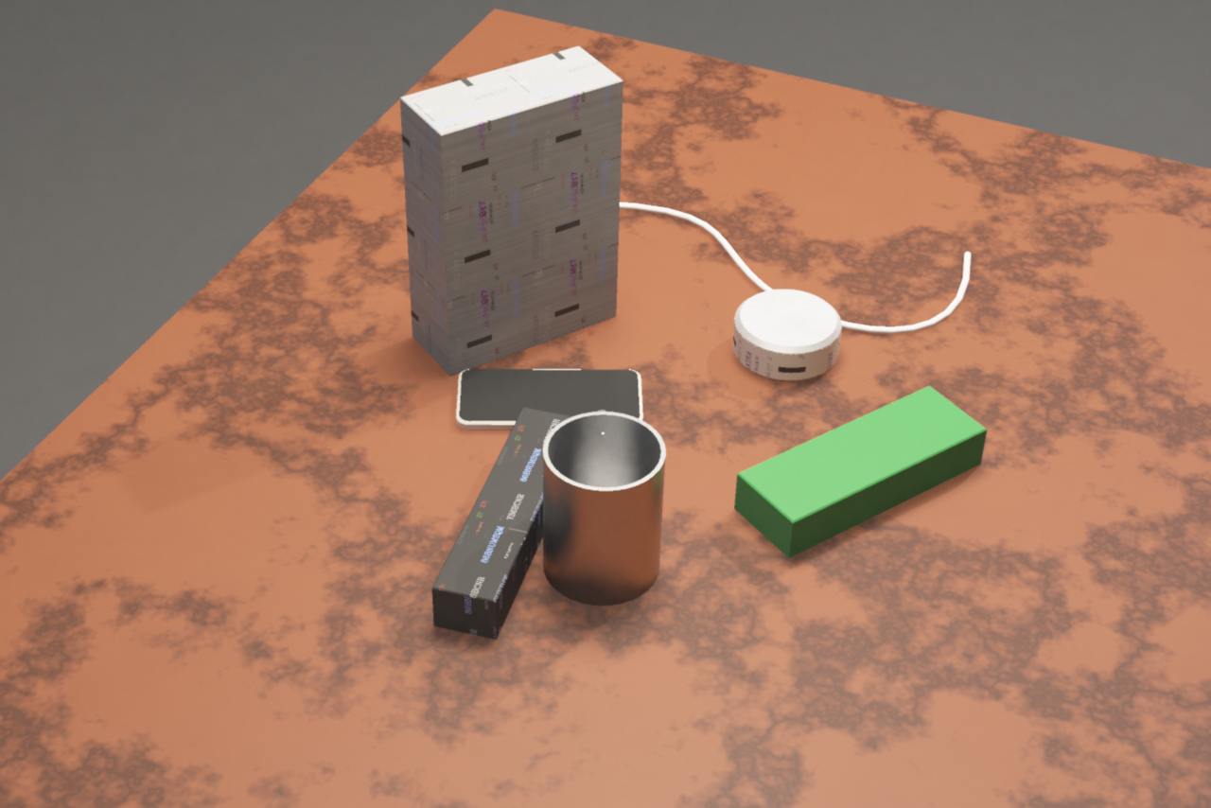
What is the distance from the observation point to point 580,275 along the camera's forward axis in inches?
60.79

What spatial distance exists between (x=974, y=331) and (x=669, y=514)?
34.5cm

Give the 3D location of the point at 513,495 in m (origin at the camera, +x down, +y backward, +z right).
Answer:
(0.064, -1.362, -0.065)

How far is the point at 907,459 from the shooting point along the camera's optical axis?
140.3cm

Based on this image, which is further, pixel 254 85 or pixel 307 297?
pixel 254 85

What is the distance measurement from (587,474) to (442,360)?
0.223m

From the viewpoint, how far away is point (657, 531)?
4.325 feet

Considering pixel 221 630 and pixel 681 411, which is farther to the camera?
pixel 681 411

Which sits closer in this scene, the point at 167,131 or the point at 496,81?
the point at 496,81

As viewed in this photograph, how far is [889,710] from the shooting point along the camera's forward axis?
1.260m

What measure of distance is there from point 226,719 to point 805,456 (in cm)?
45.2

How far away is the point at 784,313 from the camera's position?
1.542 metres

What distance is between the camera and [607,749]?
1.229 m

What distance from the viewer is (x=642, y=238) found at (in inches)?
66.32

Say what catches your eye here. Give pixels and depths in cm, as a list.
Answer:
- mug (603,523): 128.2 cm

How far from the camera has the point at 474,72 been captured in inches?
75.15

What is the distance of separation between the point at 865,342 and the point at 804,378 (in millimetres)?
78

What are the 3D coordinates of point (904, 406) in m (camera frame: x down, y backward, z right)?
(0.002, -1.451, 0.225)
